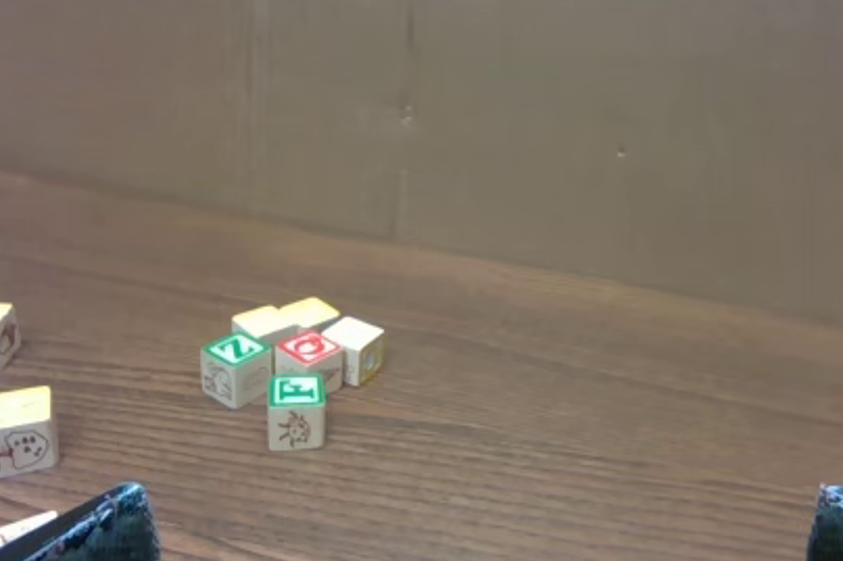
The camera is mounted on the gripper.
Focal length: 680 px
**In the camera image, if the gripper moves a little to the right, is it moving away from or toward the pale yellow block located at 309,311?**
away from

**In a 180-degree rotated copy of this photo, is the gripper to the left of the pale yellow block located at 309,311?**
yes

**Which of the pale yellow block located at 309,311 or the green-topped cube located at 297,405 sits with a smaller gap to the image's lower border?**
the green-topped cube

